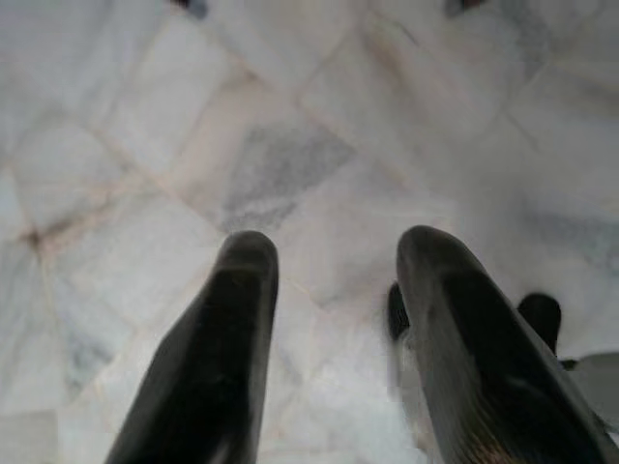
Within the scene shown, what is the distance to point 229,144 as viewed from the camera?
66.5 centimetres

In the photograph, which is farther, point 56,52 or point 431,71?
point 56,52

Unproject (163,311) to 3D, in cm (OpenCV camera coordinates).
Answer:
(-25.8, 14.3, 67.3)

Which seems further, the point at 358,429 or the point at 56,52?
the point at 56,52

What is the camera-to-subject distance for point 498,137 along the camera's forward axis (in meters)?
0.63

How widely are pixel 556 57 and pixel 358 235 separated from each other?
43.0 cm

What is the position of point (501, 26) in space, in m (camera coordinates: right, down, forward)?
(0.308, -0.332, 0.635)

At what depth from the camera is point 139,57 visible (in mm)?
692

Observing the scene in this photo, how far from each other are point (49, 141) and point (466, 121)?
0.74 m

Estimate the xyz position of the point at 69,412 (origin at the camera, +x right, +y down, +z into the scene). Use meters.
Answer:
(-0.433, 0.326, 0.686)

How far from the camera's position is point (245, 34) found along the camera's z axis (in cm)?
66.7

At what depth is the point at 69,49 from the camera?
0.75 m

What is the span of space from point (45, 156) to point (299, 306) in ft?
1.76

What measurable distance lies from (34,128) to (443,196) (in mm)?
751

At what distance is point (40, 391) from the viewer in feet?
2.27

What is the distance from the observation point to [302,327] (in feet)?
2.15

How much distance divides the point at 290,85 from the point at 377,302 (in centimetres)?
39.1

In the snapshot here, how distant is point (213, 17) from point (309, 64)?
0.616 ft

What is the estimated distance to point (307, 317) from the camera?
653mm

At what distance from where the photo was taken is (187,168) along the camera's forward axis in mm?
671
